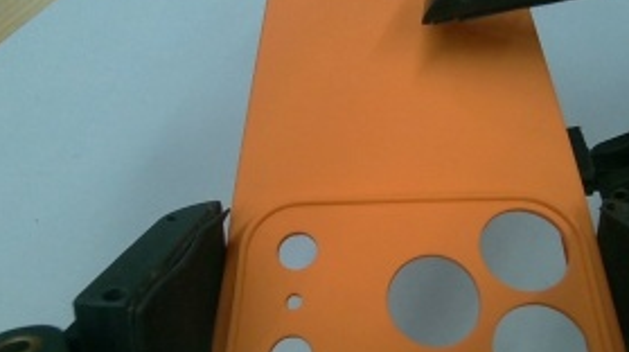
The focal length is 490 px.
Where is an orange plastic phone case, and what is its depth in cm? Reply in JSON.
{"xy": [406, 138], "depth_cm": 10.8}
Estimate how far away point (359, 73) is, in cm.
12.5
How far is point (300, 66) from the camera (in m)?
0.129
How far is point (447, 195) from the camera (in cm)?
9.8
